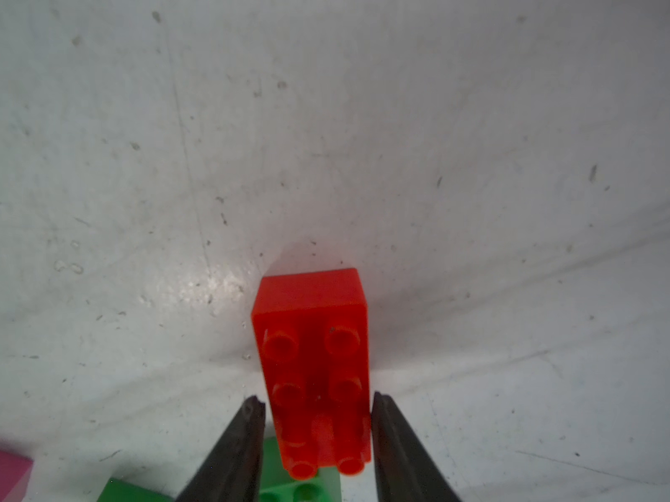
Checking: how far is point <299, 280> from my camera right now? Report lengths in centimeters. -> Point <299, 280> is at a depth of 8.8 centimeters.
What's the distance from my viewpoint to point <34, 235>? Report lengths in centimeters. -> Along the camera's viewing axis, point <34, 235> is 8.1 centimeters out.
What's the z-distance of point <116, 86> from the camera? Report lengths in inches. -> Seen from the camera, point <116, 86> lies at a depth of 2.7 inches.
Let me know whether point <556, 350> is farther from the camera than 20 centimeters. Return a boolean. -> False
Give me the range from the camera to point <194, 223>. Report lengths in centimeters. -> In this image, the depth of point <194, 223> is roughly 8.3 centimeters.
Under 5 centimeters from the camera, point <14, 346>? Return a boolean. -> False
